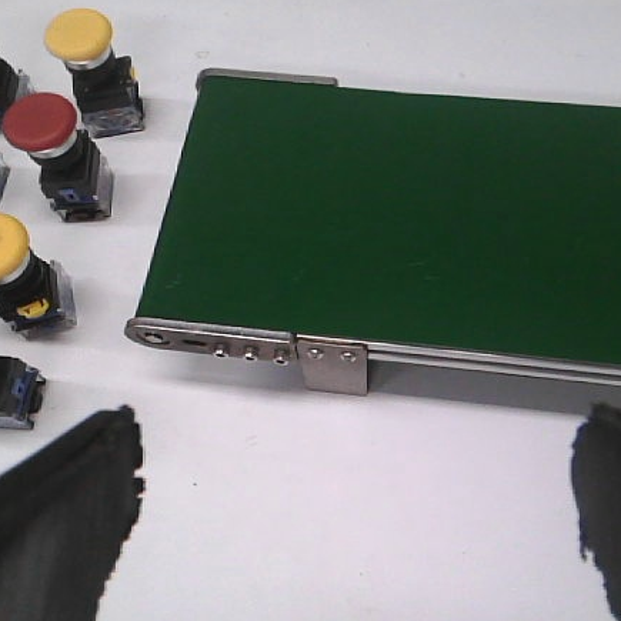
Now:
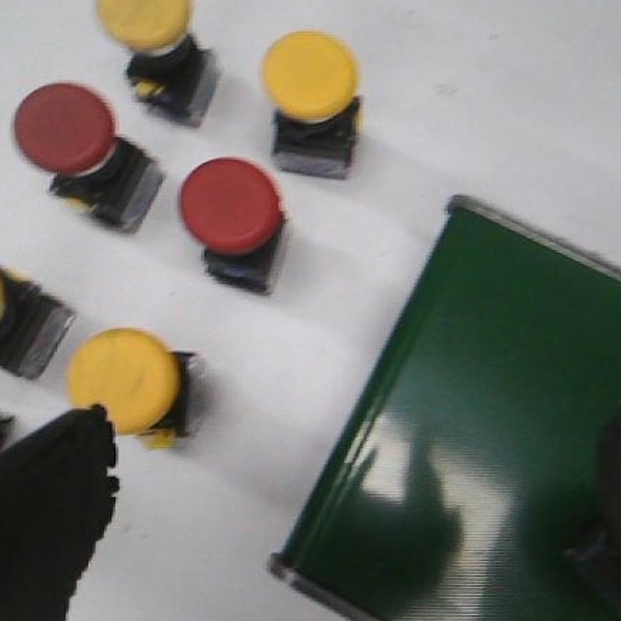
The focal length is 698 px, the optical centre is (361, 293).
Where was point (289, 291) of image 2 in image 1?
[122, 211]
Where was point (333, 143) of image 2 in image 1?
[117, 88]
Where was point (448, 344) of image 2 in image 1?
[216, 157]
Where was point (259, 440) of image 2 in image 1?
[127, 312]
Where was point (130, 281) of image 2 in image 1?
hidden
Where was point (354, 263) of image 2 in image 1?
[167, 178]
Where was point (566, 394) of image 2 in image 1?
[304, 161]
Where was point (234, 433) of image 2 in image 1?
[107, 314]
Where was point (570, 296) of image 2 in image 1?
[290, 106]
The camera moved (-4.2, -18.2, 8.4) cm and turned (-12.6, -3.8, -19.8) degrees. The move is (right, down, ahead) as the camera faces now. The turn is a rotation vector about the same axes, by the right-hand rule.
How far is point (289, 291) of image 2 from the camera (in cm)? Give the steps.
In image 1: (122, 211)
Lens distortion: small
Corrected for the turn = (122, 211) rotated by (12.6, 3.8, 19.8) degrees = (229, -19)
Parallax in y = -19 − 291 = -310 px
Pixels from centre = -19 − 293 = -312 px
Depth = (focal length × move down − pixels from centre × move ahead) / parallax = (698 × (-18.2) − (-312) × 8.4) / (-310) = (-12703.6 − (-2620.8)) / (-310) = -10082.8 / (-310) = 32.5 cm
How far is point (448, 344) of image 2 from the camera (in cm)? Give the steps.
In image 1: (216, 157)
Lens distortion: small
Corrected for the turn = (216, 157) rotated by (12.6, 3.8, 19.8) degrees = (339, -44)
Parallax in y = -44 − 344 = -388 px
Pixels from centre = -44 − 293 = -337 px
Depth = (focal length × move down − pixels from centre × move ahead) / parallax = (698 × (-18.2) − (-337) × 8.4) / (-388) = (-12703.6 − (-2830.8)) / (-388) = -9872.8 / (-388) = 25.4 cm
